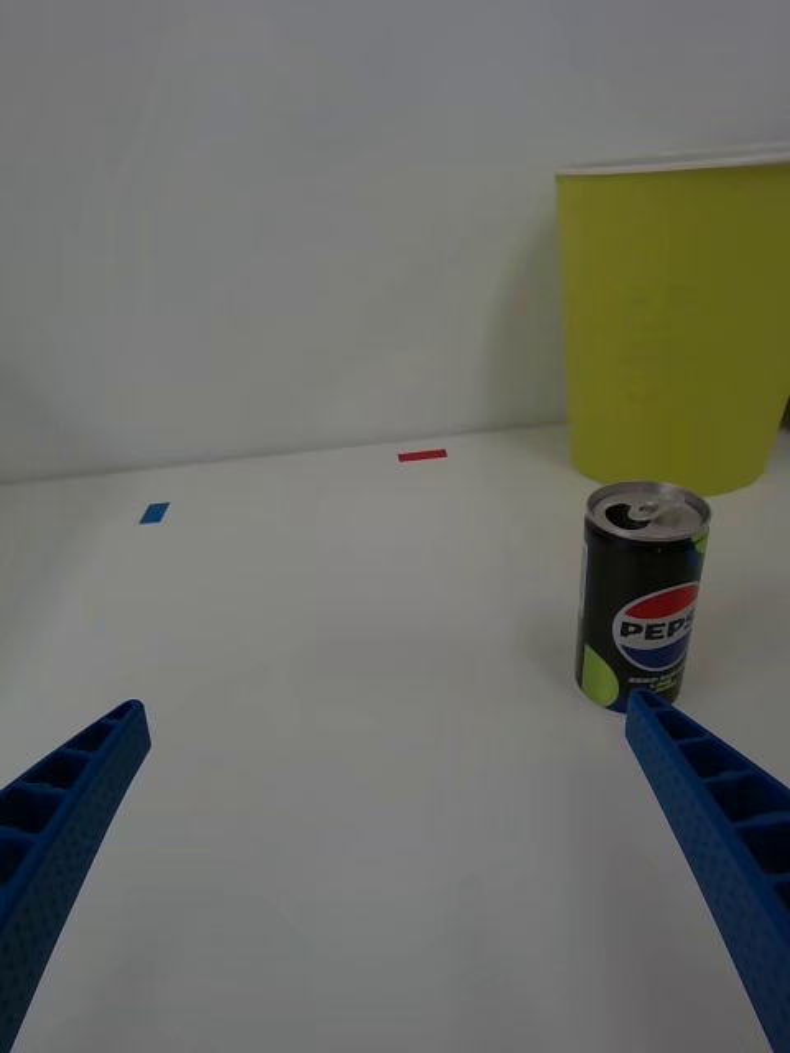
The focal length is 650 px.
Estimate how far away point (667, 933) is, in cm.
22.2
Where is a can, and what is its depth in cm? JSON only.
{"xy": [642, 594], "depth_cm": 27.8}
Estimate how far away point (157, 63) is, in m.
0.484
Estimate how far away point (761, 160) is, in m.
0.361
